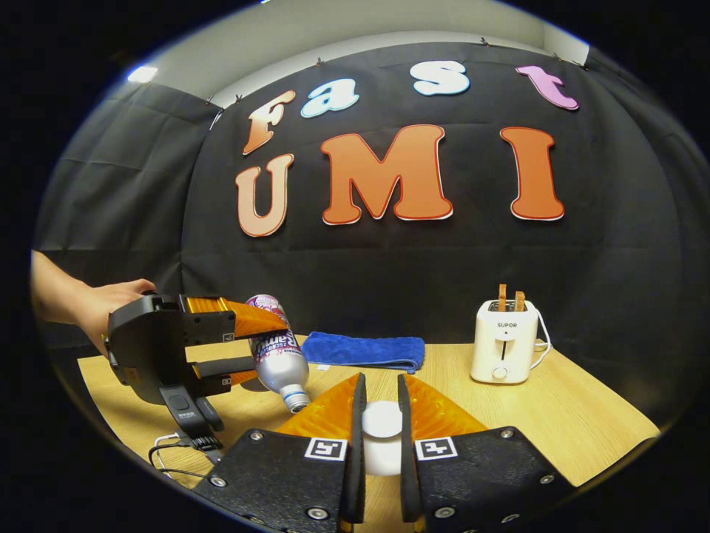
<question>The white toaster @ (504, 350) vs the folded blue cloth @ (367, 350): is the first one nearer the camera? Return a boolean.</question>
<answer>true</answer>
<question>Estimate the camera's range to the point at (482, 274).</question>
<answer>506 mm</answer>
<question>Depth estimate for the white teacup lid @ (381, 430), please.</question>
<answer>84 mm</answer>
